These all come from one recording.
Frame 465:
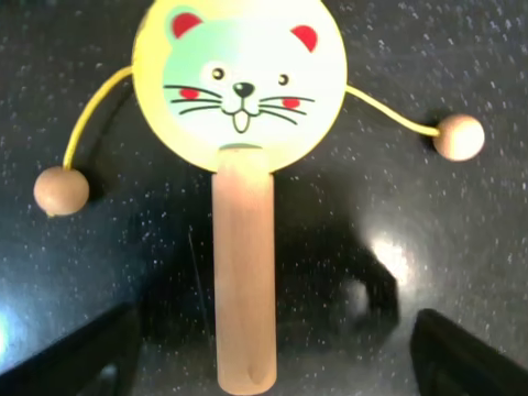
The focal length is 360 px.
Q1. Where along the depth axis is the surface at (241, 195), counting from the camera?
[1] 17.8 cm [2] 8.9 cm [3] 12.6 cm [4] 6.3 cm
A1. 2

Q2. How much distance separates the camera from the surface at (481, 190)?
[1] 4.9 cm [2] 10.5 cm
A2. 2

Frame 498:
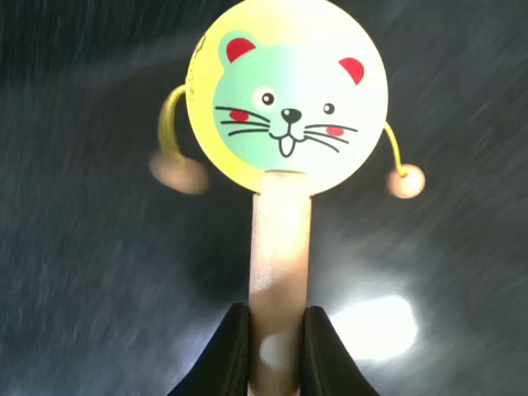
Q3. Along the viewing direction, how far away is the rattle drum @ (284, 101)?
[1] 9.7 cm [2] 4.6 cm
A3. 1

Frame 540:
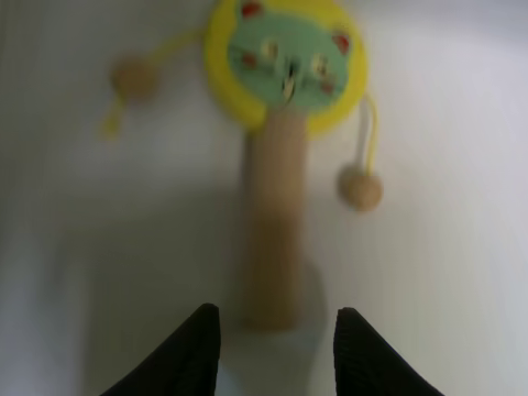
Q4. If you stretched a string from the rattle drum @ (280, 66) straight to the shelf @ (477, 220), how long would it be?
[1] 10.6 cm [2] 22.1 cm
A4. 1

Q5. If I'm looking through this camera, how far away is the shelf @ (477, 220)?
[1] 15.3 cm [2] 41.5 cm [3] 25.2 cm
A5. 1

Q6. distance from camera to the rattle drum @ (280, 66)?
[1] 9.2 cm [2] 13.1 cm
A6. 2

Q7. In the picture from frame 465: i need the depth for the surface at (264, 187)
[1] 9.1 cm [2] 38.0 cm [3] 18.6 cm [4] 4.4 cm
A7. 1

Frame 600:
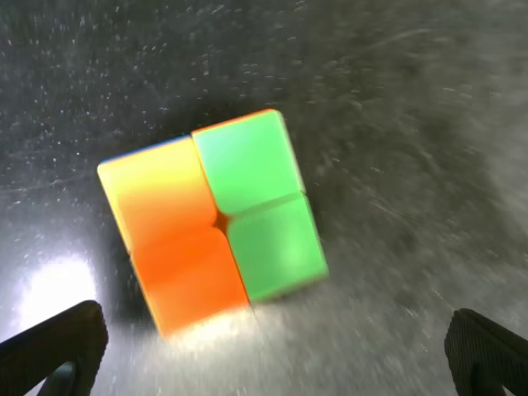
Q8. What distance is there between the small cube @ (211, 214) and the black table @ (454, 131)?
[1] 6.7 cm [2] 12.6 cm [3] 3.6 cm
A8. 2

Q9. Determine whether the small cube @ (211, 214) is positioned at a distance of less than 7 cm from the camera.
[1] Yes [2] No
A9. 2

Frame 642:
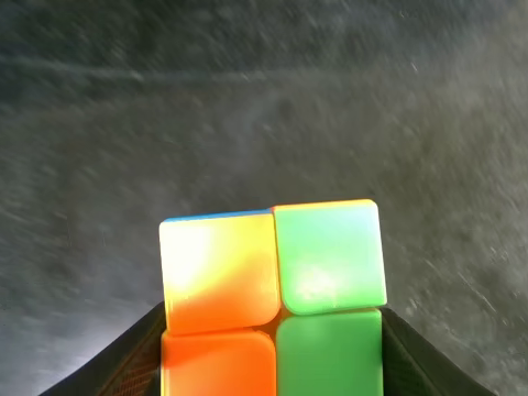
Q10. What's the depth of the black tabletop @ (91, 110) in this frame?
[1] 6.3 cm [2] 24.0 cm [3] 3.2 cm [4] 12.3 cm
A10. 2

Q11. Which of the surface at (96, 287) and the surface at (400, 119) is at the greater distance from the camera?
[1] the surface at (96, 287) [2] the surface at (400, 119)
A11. 2

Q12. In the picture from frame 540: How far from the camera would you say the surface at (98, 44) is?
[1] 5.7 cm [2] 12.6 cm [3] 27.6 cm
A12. 2

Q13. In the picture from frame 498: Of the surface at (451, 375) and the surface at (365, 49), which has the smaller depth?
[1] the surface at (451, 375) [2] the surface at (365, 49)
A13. 2

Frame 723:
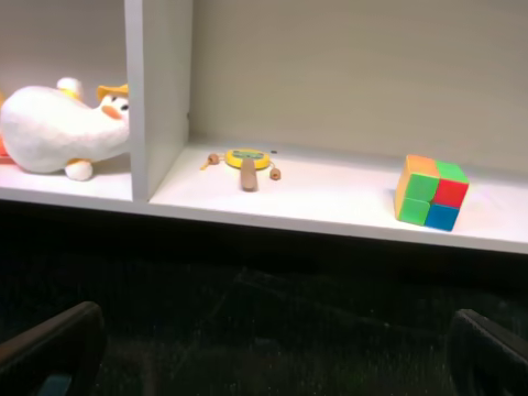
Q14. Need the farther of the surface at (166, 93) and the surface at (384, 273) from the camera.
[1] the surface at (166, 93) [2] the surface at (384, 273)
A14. 2

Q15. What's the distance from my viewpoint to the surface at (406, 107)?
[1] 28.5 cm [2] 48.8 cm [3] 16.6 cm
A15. 2

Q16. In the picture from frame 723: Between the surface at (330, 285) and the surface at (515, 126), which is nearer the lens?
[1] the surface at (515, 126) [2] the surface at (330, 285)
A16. 2

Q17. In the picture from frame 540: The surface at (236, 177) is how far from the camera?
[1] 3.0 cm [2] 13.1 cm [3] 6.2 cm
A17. 2

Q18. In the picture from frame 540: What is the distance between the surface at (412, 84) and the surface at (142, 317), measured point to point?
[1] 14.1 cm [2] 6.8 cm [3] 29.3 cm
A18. 1

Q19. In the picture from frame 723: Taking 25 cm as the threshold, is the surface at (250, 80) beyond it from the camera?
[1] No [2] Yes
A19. 2

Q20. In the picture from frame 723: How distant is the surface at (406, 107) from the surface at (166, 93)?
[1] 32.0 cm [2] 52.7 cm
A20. 1

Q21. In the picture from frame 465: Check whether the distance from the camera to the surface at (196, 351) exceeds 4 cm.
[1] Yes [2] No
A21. 1

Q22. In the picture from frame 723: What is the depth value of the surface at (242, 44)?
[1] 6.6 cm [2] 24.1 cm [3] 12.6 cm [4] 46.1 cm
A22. 4

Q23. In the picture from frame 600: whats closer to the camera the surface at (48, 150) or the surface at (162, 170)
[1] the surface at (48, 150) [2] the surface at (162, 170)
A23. 2

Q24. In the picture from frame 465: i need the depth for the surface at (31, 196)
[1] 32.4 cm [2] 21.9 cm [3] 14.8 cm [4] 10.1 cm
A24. 4

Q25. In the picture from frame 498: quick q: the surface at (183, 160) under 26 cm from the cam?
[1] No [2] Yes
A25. 2

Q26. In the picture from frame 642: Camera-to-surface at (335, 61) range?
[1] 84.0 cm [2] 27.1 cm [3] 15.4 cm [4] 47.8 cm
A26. 2

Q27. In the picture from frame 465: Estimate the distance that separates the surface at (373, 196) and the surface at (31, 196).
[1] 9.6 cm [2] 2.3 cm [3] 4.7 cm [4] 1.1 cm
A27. 1

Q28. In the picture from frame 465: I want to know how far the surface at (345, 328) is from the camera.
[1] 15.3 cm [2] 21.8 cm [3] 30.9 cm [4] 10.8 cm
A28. 4

